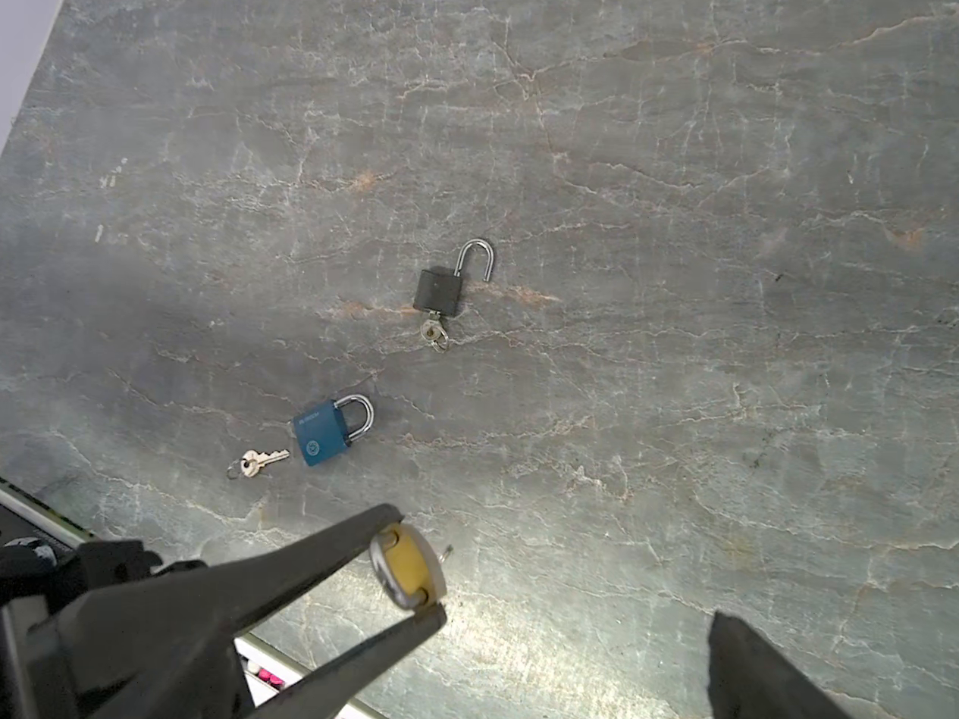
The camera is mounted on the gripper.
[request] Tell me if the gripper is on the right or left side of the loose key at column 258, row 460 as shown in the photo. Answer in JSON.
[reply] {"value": "right"}
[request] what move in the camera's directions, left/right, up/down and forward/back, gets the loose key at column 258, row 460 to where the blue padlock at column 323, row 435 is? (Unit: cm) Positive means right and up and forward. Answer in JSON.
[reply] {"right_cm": 5.9, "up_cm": 2.2, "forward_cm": -2.5}
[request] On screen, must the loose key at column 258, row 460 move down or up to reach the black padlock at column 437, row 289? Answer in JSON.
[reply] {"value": "up"}
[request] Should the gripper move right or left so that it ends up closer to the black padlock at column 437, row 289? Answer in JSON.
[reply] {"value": "left"}
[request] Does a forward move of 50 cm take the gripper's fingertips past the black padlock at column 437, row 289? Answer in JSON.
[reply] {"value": true}
